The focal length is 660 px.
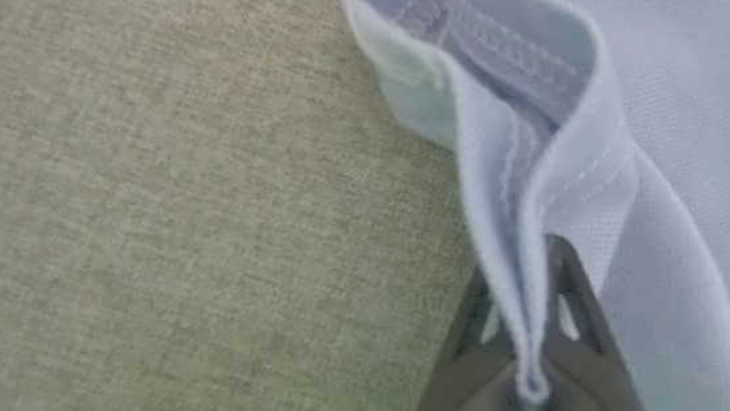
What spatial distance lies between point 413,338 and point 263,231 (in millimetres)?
34

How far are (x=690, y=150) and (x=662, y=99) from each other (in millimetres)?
12

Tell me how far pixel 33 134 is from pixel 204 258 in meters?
0.038

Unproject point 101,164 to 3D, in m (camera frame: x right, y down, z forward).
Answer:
(-0.047, -0.008, 0.130)

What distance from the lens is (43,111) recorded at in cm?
13.3

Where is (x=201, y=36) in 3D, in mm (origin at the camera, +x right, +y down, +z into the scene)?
(-31, -33, 137)

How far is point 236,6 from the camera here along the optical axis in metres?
0.140

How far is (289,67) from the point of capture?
136mm

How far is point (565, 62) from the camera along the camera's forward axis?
115 mm

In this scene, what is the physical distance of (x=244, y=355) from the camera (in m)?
0.122

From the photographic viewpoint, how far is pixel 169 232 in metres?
0.127

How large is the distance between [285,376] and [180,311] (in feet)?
0.072

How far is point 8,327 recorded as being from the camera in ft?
0.405

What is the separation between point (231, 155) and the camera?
13.1cm

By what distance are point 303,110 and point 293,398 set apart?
0.055 meters

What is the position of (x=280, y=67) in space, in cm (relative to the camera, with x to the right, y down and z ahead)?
(-1.6, -2.8, 13.6)

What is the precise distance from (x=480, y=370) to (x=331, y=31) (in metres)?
0.087

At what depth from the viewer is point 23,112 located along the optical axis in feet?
0.435
